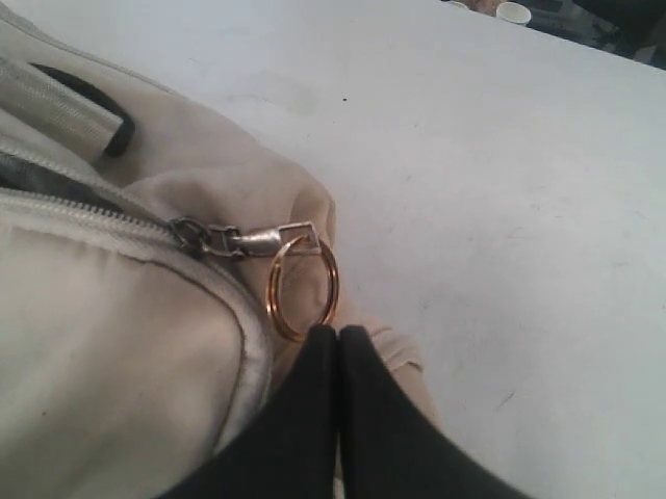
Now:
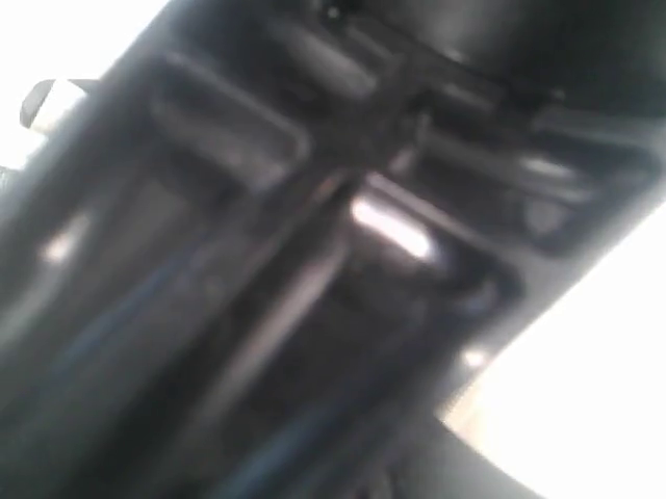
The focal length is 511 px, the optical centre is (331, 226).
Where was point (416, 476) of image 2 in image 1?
on the gripper
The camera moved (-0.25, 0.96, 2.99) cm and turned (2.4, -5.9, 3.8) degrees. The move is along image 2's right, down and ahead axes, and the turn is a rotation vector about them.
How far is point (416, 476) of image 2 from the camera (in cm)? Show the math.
In image 1: it moves with the camera, so can't triangulate
Estimated depth ≈ 6.4 cm
